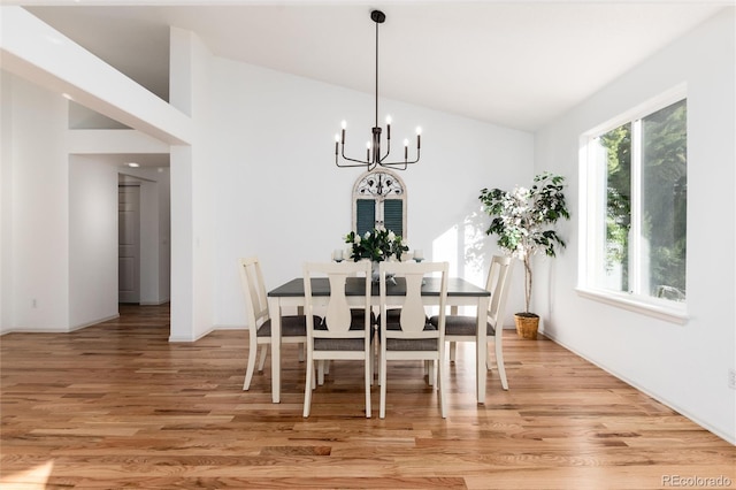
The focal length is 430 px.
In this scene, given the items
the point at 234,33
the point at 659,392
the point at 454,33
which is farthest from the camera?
the point at 234,33

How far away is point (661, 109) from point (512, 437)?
104 inches

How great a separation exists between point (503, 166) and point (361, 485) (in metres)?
4.49

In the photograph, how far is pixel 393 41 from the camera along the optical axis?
404 centimetres

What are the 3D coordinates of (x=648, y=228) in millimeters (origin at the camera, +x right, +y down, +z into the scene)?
(2205, -131, 3404)

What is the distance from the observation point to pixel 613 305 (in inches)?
145

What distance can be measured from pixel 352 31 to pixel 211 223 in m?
2.85

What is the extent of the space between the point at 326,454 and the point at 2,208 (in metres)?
5.28

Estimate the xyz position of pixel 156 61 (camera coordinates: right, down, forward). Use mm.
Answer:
(-2738, -2380, 5609)

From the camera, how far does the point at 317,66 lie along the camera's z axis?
16.5ft

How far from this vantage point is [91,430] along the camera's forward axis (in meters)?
2.58

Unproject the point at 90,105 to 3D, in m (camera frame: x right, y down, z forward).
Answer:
(-2.29, -1.15, 3.56)

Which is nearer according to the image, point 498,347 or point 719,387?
point 719,387

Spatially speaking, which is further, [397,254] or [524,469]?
[397,254]

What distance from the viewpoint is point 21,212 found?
17.3ft

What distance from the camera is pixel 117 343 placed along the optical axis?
4766 millimetres

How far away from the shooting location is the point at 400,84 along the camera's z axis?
16.4ft

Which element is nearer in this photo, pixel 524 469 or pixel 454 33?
pixel 524 469

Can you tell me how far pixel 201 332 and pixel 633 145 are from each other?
188 inches

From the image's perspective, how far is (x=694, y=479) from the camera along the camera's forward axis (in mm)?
2057

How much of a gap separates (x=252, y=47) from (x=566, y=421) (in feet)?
15.7

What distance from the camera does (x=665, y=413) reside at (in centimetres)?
283

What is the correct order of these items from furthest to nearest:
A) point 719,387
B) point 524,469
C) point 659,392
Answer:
1. point 659,392
2. point 719,387
3. point 524,469
